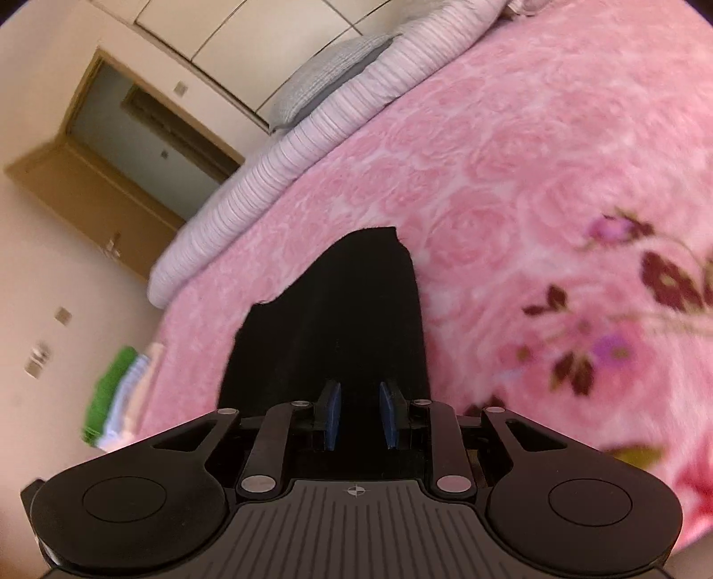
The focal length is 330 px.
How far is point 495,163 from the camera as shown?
31.0cm

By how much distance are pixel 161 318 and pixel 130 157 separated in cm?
207.2

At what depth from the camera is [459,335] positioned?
221 mm

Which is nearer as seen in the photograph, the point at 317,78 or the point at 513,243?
the point at 513,243

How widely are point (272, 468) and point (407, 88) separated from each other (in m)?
0.81

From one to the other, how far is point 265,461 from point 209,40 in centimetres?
243.4

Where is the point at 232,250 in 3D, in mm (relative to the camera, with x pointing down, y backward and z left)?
(-169, -909, 358)

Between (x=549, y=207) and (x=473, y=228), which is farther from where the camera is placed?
(x=473, y=228)

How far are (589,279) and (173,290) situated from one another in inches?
51.40

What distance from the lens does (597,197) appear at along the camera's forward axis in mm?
191

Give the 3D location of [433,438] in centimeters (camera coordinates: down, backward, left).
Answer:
(3.2, -7.6, -1.9)

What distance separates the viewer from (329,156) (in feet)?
2.45

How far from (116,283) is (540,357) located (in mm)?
2360

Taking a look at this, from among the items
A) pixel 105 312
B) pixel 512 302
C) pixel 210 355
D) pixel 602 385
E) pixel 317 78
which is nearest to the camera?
pixel 602 385

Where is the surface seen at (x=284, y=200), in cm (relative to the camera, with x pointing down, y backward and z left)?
(-27.3, -79.8, 18.2)

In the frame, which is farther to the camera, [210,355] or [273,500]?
[210,355]

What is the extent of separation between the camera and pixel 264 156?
807 millimetres

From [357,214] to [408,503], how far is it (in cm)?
45.7

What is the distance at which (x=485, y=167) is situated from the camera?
1.043ft

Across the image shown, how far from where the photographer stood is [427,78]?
2.055ft

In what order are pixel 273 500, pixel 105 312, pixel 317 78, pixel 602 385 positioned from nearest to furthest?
pixel 273 500, pixel 602 385, pixel 317 78, pixel 105 312

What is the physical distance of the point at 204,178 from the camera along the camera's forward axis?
9.960 feet

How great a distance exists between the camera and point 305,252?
1.735ft
